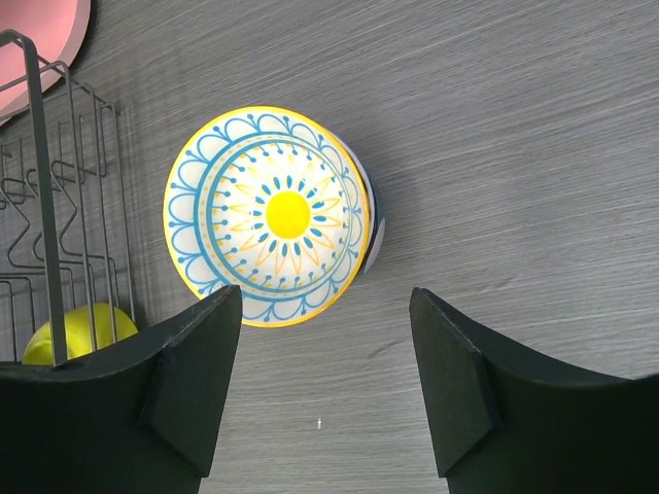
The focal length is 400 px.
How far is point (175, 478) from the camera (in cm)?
9.0
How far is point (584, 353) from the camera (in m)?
0.268
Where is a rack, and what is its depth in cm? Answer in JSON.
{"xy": [65, 249], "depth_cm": 43.9}
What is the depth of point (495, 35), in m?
0.297
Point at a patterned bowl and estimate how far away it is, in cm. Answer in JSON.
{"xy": [266, 215], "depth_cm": 26.8}
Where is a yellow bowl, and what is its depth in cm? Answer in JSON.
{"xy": [37, 354], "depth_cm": 35.9}
